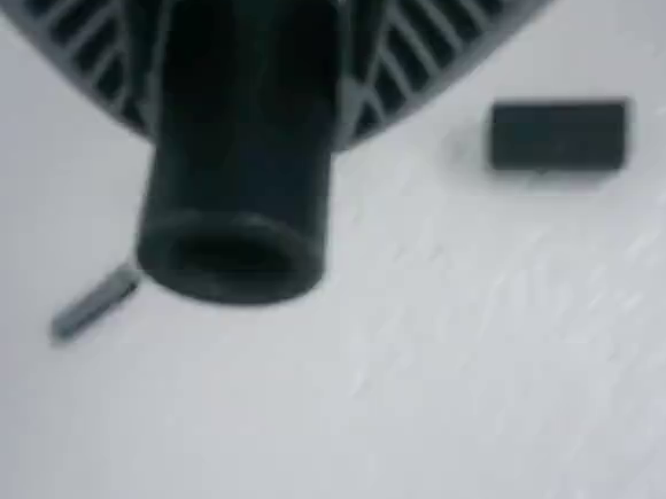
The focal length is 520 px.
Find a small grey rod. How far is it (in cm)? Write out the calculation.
Pixel: (93, 304)
Edge pixels: (86, 292), (104, 315)
Apparent span = √((104 - 86)² + (315 - 292)²) = 29 px
True span ≈ 1.4 cm
Depth = focal length · true span / apparent span = 520 · 1.4 / 29 = 25.1 cm
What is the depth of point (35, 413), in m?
0.257
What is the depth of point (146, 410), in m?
0.266
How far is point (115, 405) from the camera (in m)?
0.263
